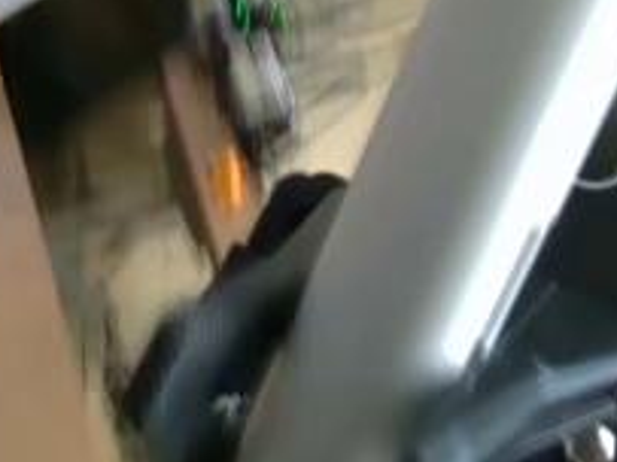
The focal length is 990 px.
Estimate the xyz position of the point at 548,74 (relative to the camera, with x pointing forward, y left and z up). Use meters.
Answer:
(0.146, -0.034, 0.023)

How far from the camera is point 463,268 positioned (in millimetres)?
151

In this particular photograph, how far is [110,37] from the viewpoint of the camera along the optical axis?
1855 millimetres

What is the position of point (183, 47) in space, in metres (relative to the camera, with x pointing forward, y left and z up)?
(1.845, 0.238, 0.350)

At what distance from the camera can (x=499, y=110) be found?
5.83 inches

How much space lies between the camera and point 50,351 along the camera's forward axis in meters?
0.942

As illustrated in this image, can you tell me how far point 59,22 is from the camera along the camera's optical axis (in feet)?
6.017

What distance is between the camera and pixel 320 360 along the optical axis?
0.155 metres

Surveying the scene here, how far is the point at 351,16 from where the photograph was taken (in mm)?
3192

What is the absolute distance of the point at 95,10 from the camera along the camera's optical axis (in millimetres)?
1829

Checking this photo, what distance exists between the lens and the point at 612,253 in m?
0.200
